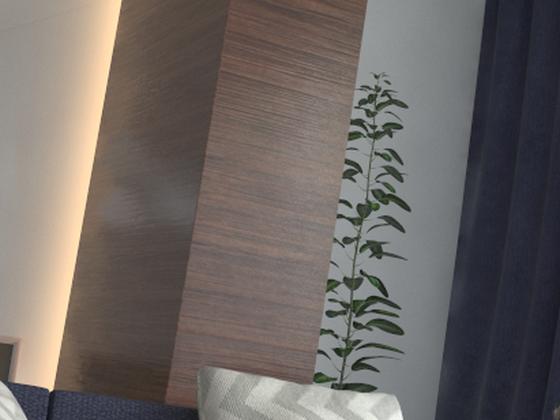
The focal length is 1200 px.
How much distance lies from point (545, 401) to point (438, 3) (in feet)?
5.78

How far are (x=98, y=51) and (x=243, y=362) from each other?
5.27 ft

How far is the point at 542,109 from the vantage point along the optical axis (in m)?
4.76

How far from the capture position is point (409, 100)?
502 cm

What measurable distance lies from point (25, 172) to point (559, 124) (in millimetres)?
2014

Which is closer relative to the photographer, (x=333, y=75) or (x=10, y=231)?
(x=333, y=75)

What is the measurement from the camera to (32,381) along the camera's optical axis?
4.34m

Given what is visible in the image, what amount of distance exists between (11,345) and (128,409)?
7.01 ft

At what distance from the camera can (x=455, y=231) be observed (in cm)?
509

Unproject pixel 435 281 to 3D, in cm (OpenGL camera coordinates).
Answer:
(64, -30, -503)

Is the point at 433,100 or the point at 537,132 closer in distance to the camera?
the point at 537,132

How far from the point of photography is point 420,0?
5.08m

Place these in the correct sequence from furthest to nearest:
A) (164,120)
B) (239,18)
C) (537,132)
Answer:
(537,132), (164,120), (239,18)

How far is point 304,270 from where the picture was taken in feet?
11.7

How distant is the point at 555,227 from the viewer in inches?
179

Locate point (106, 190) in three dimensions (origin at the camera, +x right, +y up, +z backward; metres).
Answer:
(-0.60, 0.07, -4.16)

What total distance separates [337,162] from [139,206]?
26.2 inches

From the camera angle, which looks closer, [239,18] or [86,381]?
[239,18]

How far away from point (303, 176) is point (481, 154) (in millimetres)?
1658

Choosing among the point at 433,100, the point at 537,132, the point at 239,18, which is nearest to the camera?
the point at 239,18

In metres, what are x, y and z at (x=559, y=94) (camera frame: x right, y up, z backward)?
(1.07, 0.44, -4.64)

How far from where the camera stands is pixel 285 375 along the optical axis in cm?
351

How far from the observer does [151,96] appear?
394 cm
